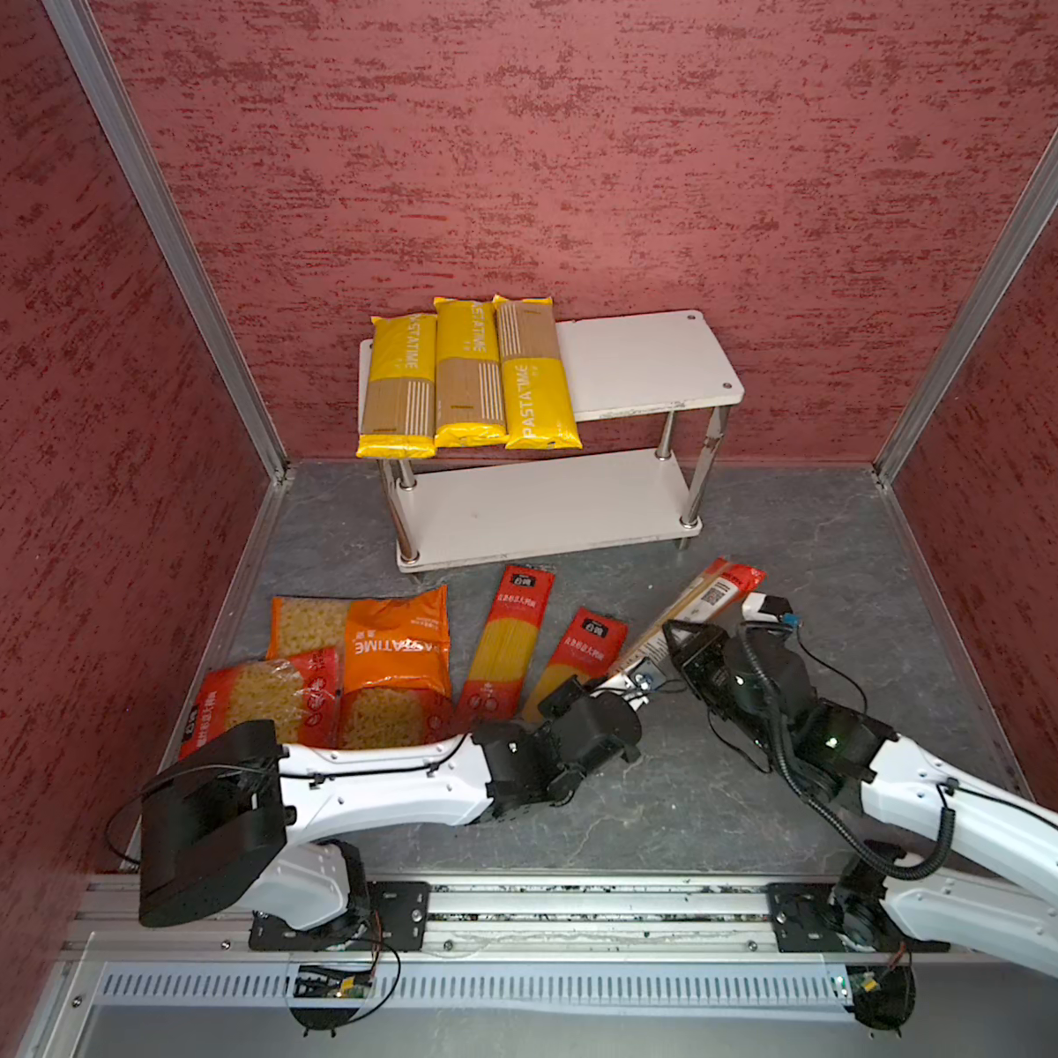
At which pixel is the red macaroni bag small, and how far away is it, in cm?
(297, 694), 86.5 cm
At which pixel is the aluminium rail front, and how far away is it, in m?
(648, 922), 0.767 m
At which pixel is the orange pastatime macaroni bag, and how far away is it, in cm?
(401, 634), 93.1 cm
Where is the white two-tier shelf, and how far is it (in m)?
(669, 363), 0.871 m
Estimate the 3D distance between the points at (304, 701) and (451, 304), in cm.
59.2
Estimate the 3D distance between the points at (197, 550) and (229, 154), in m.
0.572
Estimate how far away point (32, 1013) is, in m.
0.702
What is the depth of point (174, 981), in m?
0.716
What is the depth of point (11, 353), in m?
0.656
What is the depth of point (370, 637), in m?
0.922
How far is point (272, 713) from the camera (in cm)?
85.4
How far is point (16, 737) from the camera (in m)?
0.668
